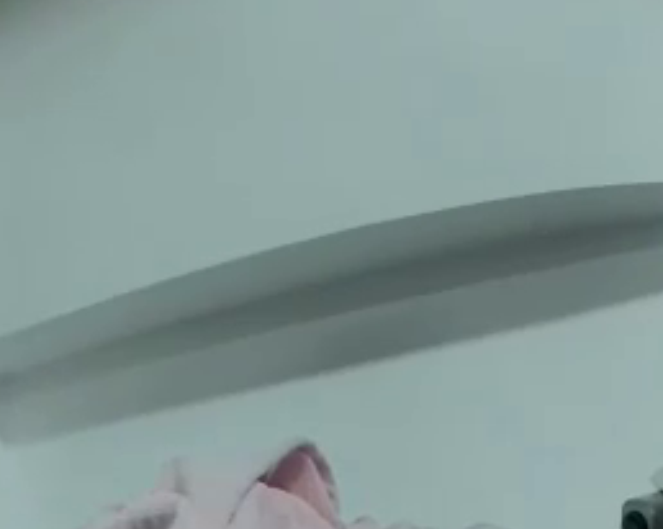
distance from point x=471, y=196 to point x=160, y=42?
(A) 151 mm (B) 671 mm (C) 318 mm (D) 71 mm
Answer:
B
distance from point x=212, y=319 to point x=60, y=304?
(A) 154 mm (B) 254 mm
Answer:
B
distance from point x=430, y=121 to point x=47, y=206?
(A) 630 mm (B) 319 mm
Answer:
A
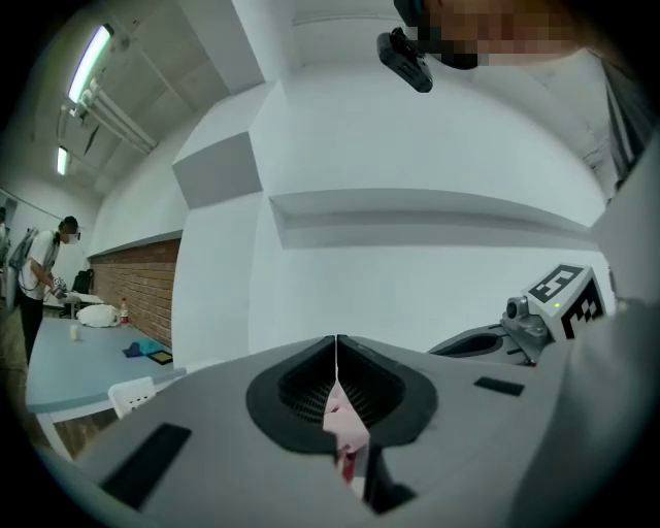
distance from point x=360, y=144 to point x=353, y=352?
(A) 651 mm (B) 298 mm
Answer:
A
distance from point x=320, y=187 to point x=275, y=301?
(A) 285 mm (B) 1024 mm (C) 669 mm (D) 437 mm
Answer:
D
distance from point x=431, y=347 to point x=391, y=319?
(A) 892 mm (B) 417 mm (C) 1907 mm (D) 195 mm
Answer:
D
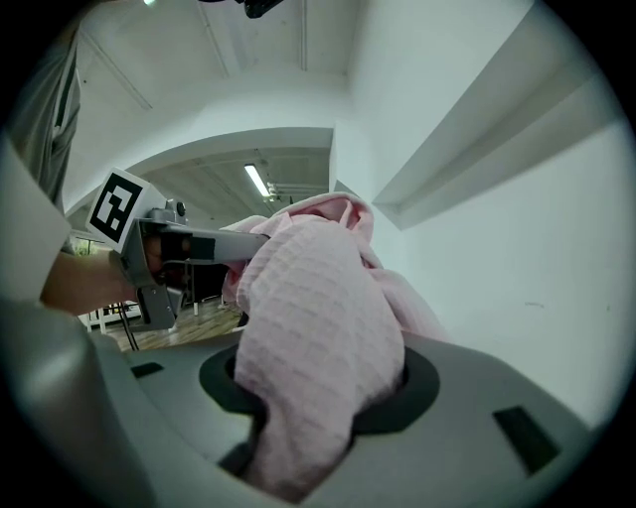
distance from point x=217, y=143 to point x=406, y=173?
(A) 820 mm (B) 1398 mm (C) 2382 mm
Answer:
B
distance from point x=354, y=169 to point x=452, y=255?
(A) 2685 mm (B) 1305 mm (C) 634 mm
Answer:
C
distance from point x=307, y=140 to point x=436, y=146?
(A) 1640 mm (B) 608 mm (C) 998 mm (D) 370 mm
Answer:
C
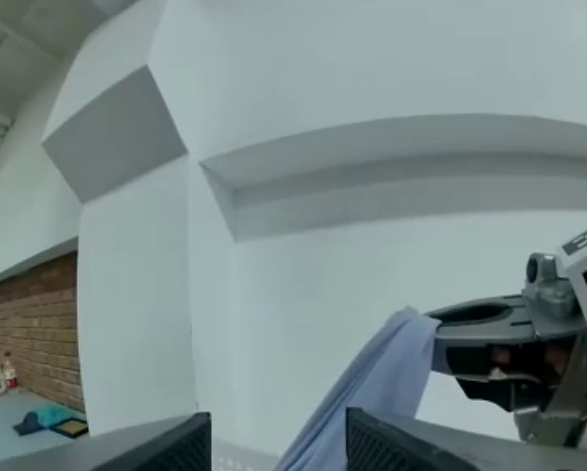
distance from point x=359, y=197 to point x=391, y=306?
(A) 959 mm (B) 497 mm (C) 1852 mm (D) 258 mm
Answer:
D
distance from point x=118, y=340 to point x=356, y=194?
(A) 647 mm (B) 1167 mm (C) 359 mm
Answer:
A
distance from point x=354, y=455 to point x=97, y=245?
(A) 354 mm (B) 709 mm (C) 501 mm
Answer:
B
